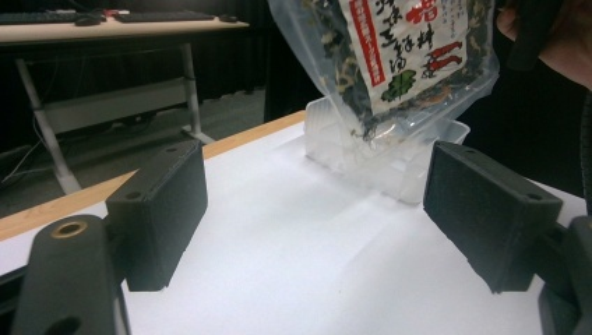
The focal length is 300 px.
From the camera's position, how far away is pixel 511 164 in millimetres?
574

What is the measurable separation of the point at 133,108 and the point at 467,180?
179.4 centimetres

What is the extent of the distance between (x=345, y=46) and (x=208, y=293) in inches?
10.07

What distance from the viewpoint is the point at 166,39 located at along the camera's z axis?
1105 millimetres

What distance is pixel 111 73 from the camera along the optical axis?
69.19 inches

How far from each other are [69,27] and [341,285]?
1285 mm

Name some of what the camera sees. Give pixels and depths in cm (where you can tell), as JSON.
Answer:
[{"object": "bag", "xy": [401, 57], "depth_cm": 24.3}, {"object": "tray", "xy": [380, 157]}]

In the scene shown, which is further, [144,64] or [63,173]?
[144,64]

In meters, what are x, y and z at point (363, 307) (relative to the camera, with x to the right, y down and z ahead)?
(0.067, 0.137, 0.292)

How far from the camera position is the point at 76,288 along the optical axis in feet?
0.164

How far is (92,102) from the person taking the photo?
4.756ft

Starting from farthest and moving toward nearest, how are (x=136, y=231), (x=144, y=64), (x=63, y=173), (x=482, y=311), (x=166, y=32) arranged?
(x=144, y=64), (x=63, y=173), (x=166, y=32), (x=482, y=311), (x=136, y=231)

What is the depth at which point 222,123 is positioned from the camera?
212.9 cm

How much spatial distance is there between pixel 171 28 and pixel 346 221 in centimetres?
112.0

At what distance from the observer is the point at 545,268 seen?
6.8cm

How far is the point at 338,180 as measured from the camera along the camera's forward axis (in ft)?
1.565

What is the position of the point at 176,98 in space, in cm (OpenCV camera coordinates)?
(-68.6, -39.9, 175.4)

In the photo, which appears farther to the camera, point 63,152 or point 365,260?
point 63,152
